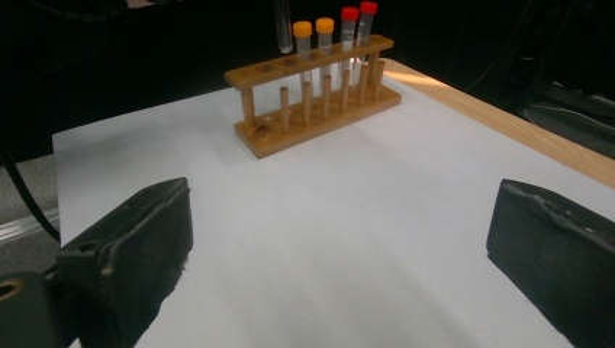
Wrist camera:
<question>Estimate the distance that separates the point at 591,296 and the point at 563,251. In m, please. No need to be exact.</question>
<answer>Approximately 0.01 m.</answer>
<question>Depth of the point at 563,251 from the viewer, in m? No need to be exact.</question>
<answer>Approximately 0.07 m.</answer>
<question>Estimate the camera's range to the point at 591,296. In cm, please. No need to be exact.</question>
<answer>Approximately 6 cm.</answer>
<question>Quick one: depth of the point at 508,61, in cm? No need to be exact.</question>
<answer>Approximately 136 cm.</answer>
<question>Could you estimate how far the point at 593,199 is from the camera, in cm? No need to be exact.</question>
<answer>Approximately 32 cm.</answer>
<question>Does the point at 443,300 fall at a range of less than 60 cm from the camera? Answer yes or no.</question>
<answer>Yes.</answer>
